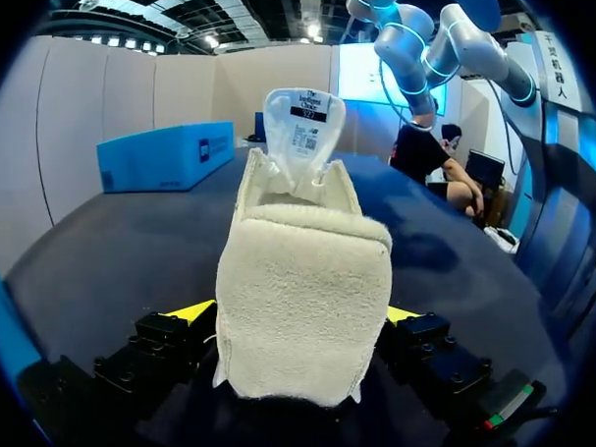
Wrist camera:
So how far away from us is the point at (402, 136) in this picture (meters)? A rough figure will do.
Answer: 1.14
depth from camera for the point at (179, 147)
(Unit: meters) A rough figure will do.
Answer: 0.35
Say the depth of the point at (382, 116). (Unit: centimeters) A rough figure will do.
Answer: 177
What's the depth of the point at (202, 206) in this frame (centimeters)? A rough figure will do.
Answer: 33
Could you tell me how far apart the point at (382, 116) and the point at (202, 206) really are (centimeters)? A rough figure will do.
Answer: 206
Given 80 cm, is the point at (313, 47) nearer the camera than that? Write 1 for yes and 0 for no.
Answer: 0
